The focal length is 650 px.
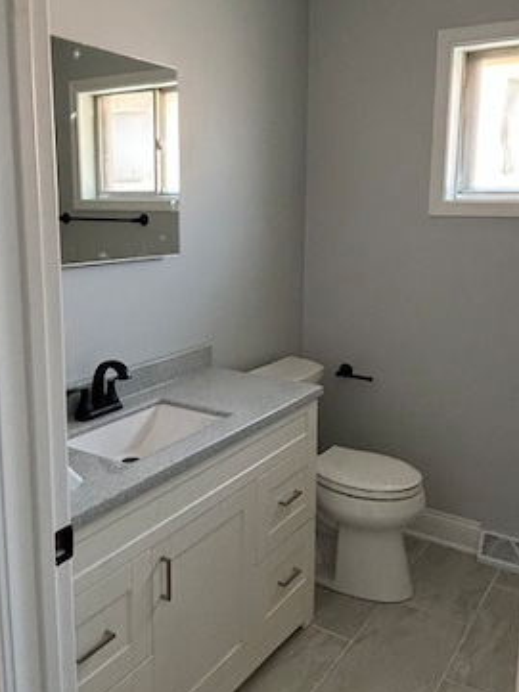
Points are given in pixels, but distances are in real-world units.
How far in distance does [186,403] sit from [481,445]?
1331 millimetres

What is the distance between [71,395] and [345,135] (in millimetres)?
1619

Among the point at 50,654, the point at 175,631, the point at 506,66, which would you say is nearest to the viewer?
the point at 50,654

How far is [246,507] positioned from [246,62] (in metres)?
1.64

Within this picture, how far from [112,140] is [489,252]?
1504 mm

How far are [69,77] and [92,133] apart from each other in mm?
173

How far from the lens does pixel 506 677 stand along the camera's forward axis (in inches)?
82.7

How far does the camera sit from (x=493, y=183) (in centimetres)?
261

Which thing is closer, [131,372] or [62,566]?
[62,566]

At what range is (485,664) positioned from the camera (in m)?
2.14

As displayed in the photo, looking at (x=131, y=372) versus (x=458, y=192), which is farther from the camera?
(x=458, y=192)

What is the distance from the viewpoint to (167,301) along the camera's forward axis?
2.28m

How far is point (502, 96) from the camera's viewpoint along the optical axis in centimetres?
254

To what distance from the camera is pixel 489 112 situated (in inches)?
101

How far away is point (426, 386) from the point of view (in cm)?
280

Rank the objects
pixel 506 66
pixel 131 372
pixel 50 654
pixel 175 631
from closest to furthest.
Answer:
pixel 50 654 → pixel 175 631 → pixel 131 372 → pixel 506 66

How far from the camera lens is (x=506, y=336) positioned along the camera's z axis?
8.50 feet

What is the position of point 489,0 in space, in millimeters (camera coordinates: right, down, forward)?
(860, -1302, 2393)

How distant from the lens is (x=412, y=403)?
9.34 feet

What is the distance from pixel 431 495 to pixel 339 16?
6.79 feet

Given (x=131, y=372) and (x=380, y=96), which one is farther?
(x=380, y=96)

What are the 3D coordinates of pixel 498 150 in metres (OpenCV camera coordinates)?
(0.95, -0.79, 2.59)

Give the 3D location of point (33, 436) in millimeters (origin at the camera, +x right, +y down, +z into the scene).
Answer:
(-325, 125, 942)
